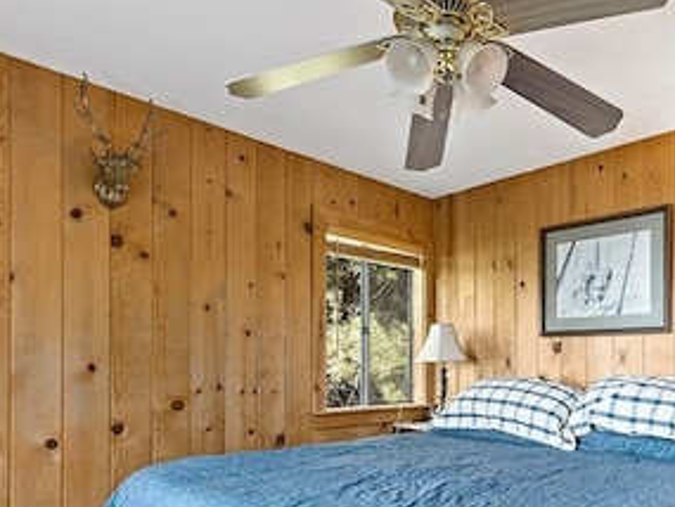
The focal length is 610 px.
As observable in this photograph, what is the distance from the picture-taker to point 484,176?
380 cm

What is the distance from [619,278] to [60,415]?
8.82 ft

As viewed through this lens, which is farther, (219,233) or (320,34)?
(219,233)

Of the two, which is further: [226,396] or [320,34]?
[226,396]

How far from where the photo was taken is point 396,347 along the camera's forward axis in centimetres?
406

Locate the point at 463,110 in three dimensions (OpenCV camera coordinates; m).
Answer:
(0.39, -0.42, 1.84)

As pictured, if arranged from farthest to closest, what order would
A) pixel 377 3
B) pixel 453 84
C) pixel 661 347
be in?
pixel 661 347
pixel 377 3
pixel 453 84

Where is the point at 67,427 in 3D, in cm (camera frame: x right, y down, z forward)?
(-108, 75, 284)

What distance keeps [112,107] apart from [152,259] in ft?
2.22

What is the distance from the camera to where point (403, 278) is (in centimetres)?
420

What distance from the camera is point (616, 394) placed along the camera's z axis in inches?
97.3

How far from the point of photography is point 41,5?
2.47 meters

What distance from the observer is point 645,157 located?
3012 millimetres

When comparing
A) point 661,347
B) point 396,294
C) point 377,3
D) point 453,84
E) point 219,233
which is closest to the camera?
point 453,84

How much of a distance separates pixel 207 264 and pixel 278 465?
131cm

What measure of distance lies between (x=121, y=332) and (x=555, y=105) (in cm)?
213

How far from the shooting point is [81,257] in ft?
9.74

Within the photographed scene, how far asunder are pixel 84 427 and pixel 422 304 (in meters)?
2.12

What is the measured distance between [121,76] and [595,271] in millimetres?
2419

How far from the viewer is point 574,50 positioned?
2254mm

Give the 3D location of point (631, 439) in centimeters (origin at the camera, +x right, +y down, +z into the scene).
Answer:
(122, 77, 225)

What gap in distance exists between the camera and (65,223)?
2949 mm

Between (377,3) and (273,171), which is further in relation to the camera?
(273,171)
